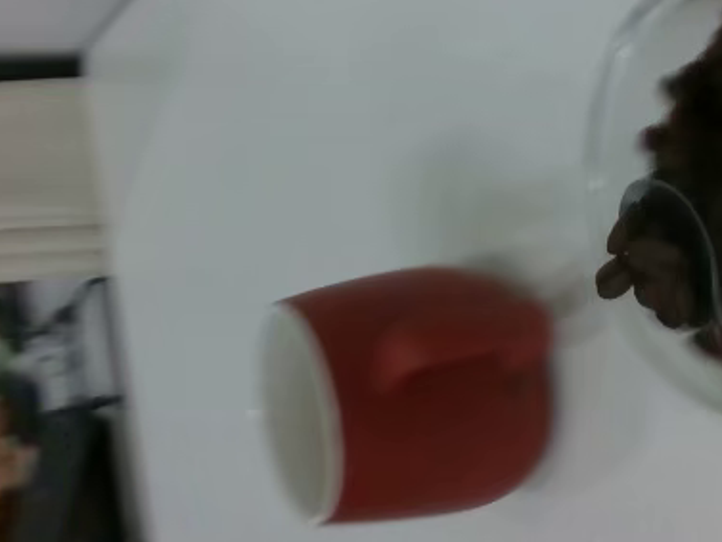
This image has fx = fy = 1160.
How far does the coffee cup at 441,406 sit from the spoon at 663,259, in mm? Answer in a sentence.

That's roughly 189 mm.

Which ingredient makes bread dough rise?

Yeast

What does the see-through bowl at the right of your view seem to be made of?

Glass or clear plastic

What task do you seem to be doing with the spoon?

Scooping coffee beans

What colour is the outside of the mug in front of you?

Red

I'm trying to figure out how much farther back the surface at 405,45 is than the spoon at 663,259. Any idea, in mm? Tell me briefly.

287 mm farther.

